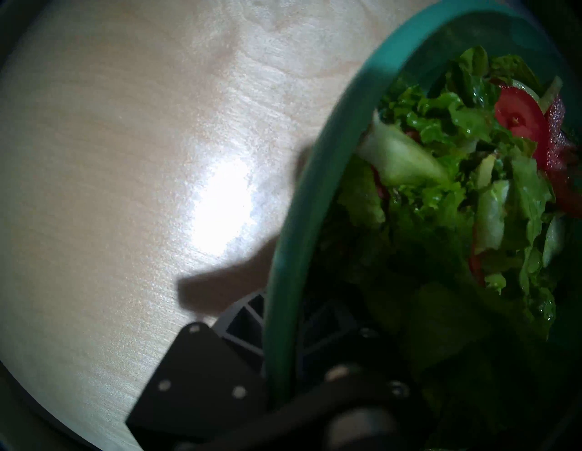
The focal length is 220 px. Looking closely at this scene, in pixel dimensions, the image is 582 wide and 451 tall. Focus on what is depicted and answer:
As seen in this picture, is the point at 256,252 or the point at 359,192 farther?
the point at 256,252

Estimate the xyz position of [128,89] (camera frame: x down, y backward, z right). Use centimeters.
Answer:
(-7.7, -10.9, -9.0)

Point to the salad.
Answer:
(456, 156)

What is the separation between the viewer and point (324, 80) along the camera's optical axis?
0.373 feet

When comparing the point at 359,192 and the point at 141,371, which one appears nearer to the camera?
the point at 359,192

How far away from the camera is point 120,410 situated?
0.441 feet

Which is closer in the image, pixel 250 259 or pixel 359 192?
pixel 359 192

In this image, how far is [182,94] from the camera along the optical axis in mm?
111

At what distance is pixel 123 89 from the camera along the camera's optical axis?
0.355 feet

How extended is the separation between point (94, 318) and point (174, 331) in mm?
59

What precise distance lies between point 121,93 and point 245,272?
126 mm

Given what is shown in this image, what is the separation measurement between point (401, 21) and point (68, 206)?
236mm

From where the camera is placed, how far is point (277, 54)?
11.1 cm

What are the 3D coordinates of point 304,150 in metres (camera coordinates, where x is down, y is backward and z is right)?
(-0.040, -0.118, 0.010)

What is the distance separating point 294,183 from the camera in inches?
4.73

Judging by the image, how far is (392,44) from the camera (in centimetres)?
5.5

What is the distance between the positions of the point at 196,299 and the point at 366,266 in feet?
0.32

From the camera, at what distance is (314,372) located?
0.06 metres
